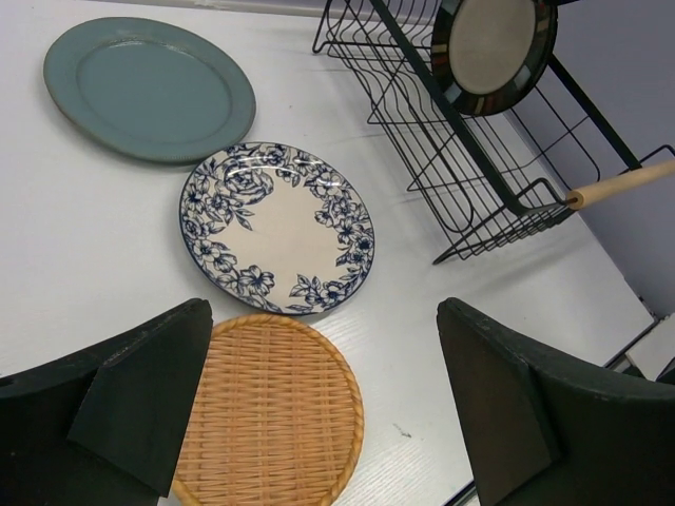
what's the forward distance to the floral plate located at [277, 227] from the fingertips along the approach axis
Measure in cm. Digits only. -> 23.4
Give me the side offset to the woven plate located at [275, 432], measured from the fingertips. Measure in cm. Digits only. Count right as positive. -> -5.0
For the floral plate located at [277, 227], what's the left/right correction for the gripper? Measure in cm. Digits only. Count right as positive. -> -6.3
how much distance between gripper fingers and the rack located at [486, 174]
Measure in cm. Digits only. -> 33.2
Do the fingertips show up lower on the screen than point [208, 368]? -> no
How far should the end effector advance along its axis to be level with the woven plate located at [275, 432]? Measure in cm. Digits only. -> 2.5
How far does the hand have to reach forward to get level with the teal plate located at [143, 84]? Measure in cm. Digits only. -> 37.2
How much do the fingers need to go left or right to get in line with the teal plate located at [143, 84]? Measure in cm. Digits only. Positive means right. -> -21.9
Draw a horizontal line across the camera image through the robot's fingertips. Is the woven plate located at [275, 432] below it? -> yes
